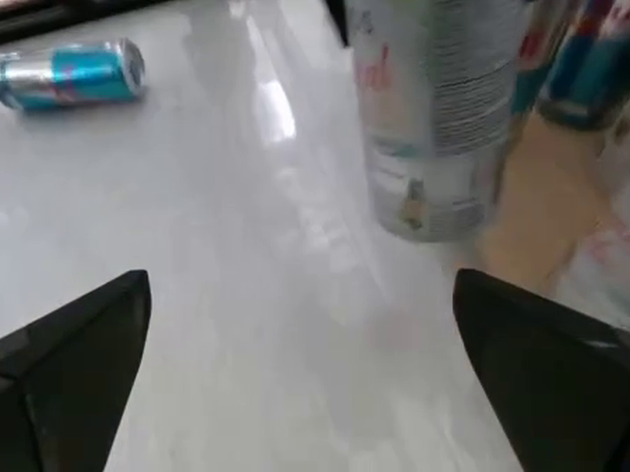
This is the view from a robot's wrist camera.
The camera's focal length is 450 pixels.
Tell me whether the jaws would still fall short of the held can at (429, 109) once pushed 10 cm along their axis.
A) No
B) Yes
A
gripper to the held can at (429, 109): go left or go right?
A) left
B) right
B
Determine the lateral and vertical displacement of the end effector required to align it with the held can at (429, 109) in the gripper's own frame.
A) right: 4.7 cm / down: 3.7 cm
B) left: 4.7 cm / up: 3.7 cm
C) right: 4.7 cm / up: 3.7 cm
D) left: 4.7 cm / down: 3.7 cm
C
